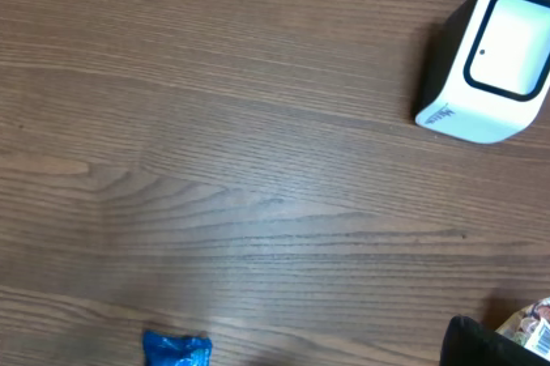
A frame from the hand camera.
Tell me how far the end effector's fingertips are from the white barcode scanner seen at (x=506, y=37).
40.1cm.
